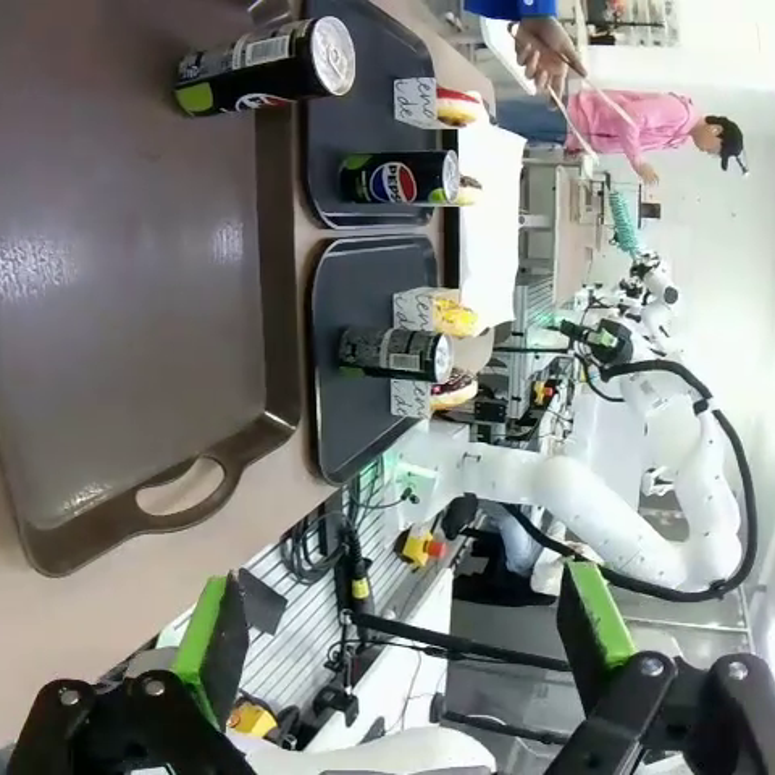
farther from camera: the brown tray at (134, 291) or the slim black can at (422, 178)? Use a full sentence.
Of the brown tray at (134, 291) and the slim black can at (422, 178), the one with the larger depth is the slim black can.
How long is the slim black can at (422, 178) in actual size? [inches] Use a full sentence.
End to end, the slim black can at (422, 178) spans about 4.8 in.
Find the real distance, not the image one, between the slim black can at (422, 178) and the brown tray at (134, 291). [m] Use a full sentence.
The segment joining the slim black can at (422, 178) and the brown tray at (134, 291) has a length of 0.315 m.
